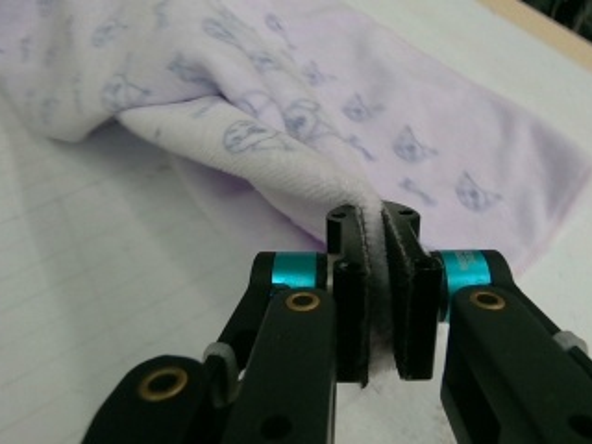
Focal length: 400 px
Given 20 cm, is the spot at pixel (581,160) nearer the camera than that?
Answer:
No.
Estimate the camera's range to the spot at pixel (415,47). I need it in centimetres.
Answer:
33.9 cm.
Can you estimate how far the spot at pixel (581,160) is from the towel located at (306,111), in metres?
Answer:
0.219 m.
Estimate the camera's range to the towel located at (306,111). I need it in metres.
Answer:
0.176 m.
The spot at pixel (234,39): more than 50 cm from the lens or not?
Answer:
No.
